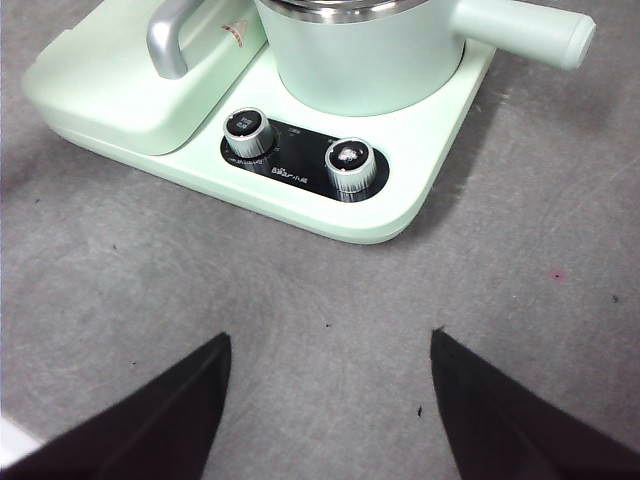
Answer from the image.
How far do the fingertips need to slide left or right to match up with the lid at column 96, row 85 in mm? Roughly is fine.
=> left: 182
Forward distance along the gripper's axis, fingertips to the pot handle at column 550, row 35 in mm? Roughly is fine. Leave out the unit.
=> 188
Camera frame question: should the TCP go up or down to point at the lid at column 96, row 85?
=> up
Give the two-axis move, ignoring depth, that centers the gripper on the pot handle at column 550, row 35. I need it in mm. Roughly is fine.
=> right: 131 and up: 87
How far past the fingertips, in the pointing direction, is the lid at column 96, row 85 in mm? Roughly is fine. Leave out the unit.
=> 271
